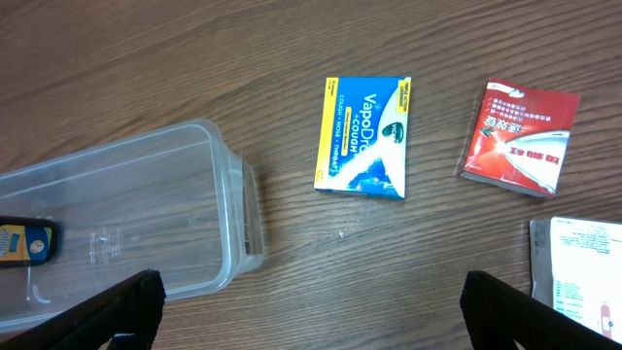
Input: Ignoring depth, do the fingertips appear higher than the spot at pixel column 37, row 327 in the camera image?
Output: Yes.
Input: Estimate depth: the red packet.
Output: Somewhere near 258 mm.
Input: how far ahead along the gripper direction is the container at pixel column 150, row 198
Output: About 241 mm, forward only.
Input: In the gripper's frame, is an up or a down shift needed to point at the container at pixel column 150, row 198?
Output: Move down.
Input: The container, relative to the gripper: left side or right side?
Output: The answer is left.
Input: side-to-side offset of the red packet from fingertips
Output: Maybe 175 mm to the right.
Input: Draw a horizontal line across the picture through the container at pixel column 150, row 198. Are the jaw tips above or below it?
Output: The jaw tips appear below the container at pixel column 150, row 198 in the picture.
